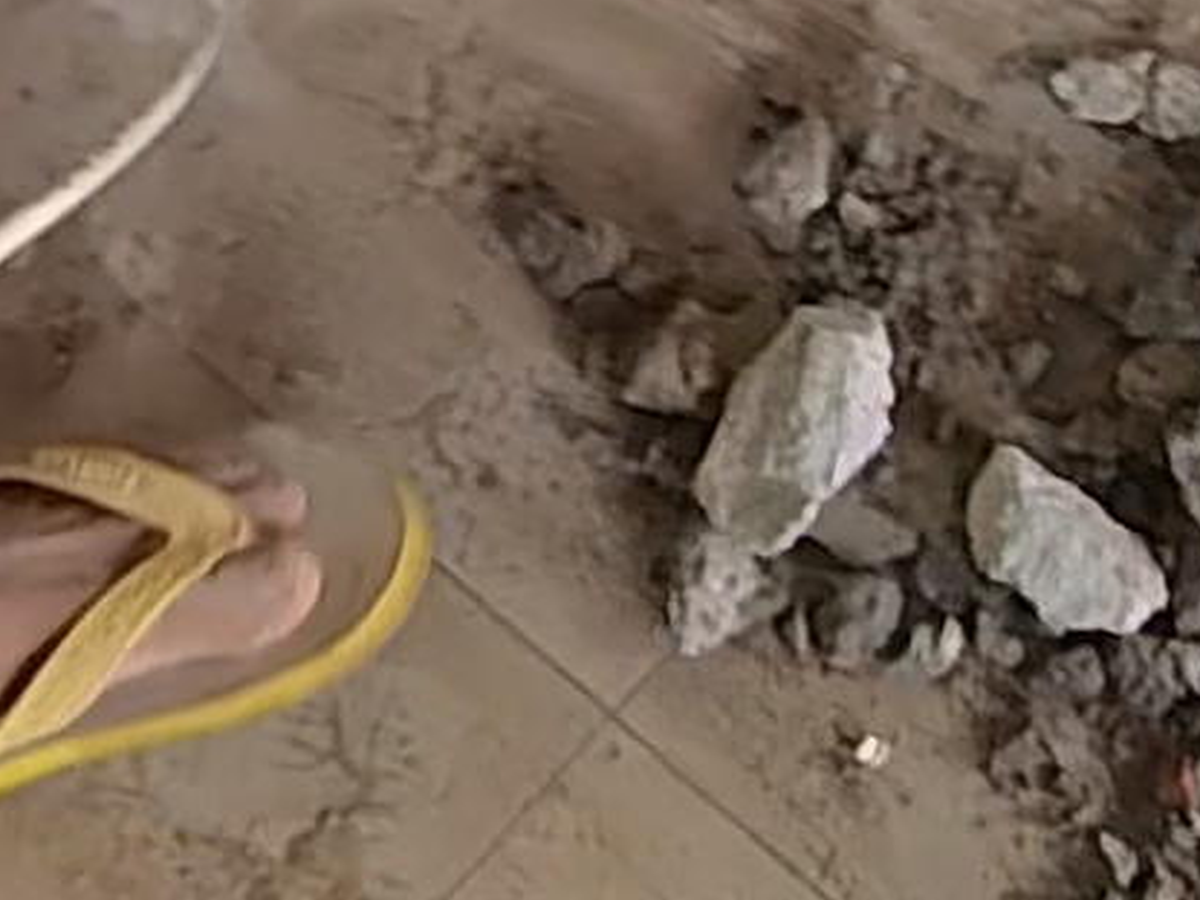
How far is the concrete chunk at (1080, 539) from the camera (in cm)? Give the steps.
Edges: (973, 478), (1147, 623)
Actual size ≈ 7.1 cm
Size in the image = √((1147 − 973)² + (623 − 478)²) = 226 px
Focal length ≈ 1770 px
Depth = focal length × actual size ÷ size in the image = 1770 × 7.1 ÷ 226 = 55.6 cm
